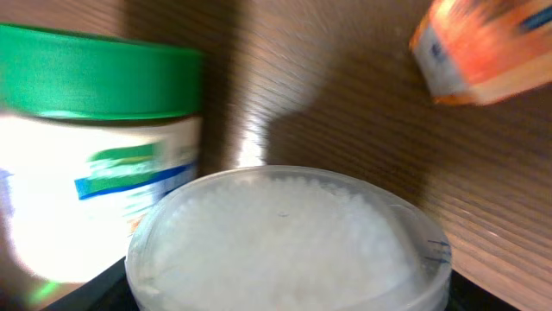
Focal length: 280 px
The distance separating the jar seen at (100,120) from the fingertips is 6.9 centimeters.
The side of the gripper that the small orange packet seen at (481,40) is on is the right.
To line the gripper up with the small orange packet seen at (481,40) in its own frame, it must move 6.9 centimeters up.
